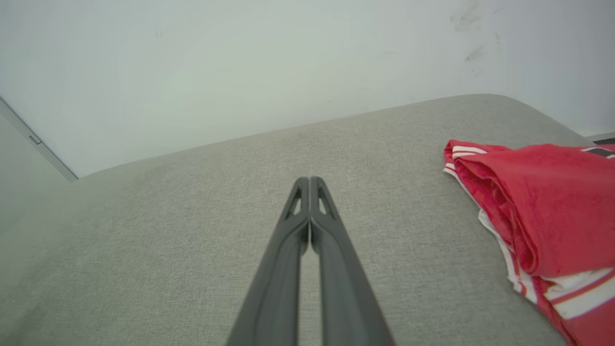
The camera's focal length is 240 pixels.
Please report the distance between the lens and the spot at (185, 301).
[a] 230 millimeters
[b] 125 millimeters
a
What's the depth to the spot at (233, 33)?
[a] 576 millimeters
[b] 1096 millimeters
a
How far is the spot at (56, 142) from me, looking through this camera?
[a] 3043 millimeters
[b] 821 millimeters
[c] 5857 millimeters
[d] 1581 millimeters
b
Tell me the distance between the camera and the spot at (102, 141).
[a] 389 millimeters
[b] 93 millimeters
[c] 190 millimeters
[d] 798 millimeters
d
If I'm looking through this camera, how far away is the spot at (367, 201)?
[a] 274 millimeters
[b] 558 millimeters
a
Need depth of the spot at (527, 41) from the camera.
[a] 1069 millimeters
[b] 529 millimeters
b
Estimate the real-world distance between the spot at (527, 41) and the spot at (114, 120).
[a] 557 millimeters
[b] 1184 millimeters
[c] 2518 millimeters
b
